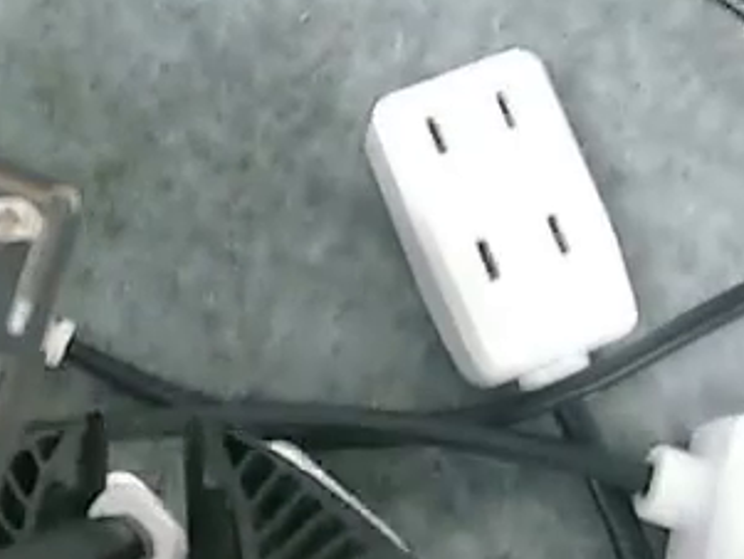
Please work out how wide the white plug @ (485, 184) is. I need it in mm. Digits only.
32
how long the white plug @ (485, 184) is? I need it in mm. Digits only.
54
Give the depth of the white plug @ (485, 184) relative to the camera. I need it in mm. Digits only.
181
